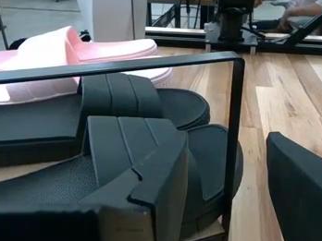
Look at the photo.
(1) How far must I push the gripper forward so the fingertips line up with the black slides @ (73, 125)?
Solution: Approximately 164 mm.
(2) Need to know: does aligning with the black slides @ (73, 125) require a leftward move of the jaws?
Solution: yep
